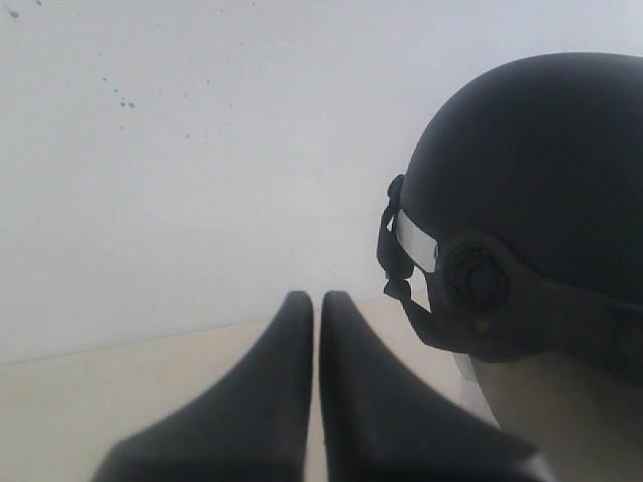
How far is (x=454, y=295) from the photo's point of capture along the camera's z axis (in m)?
0.211

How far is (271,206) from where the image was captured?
2.244 ft

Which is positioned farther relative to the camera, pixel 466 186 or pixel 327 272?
pixel 327 272

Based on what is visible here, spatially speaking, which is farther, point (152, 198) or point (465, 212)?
point (152, 198)

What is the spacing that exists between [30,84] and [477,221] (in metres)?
0.507

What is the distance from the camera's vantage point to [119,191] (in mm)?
602

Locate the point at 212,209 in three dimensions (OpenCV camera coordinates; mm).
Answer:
(-141, -13, 654)

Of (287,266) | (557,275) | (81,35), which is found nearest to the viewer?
(557,275)

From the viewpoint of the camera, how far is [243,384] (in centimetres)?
7.4

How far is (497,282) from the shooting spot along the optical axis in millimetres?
194

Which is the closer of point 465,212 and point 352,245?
point 465,212

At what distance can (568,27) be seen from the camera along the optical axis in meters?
0.727

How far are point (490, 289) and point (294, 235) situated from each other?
1.740 ft

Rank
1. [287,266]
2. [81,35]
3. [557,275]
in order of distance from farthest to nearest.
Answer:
[287,266]
[81,35]
[557,275]

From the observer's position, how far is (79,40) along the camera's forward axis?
1.708ft

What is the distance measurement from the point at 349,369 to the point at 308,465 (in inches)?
18.19

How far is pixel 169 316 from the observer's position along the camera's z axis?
698mm

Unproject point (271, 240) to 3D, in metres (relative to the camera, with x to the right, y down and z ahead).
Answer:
(-0.068, 0.031, 0.707)

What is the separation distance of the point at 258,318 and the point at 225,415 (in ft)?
2.310

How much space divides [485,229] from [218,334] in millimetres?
593

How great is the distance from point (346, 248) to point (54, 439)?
17.23 inches

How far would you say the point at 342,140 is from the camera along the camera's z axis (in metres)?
0.677

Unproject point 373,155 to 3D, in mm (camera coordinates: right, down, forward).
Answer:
(77, -91, 706)
